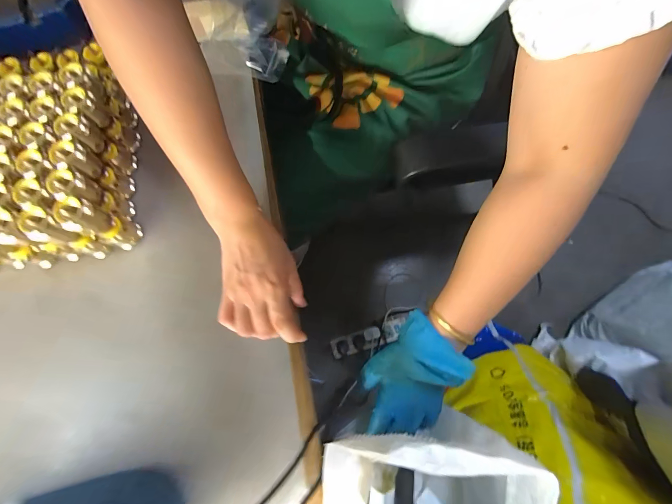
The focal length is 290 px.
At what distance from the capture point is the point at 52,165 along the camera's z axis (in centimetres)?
27.7

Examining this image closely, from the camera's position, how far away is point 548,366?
0.646 metres

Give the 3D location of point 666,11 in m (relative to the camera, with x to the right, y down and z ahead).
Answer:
(0.161, -0.117, 0.139)

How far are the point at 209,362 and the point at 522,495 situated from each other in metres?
0.312

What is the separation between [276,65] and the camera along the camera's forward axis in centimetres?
36.9

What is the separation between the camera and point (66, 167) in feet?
0.907

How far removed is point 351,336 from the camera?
2.656 feet

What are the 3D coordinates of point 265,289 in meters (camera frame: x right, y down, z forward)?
(-0.067, 0.036, 0.273)

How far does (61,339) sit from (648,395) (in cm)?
80.6

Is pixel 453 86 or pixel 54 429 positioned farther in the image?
pixel 453 86

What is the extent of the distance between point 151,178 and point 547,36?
0.399 meters

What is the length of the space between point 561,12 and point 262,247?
272mm

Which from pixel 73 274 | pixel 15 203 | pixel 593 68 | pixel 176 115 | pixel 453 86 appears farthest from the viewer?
pixel 453 86

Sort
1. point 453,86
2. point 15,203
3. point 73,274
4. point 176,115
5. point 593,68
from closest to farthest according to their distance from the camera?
point 593,68, point 176,115, point 15,203, point 73,274, point 453,86

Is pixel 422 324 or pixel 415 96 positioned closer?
pixel 422 324

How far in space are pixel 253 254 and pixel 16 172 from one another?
239 mm

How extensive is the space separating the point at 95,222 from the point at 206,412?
224mm

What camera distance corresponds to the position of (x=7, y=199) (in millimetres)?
270

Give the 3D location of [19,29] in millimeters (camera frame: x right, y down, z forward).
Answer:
(-399, -280, 359)

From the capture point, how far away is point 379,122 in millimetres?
400

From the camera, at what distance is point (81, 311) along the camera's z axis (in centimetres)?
32.8

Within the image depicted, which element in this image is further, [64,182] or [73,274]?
[73,274]

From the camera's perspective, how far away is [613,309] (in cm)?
72.2
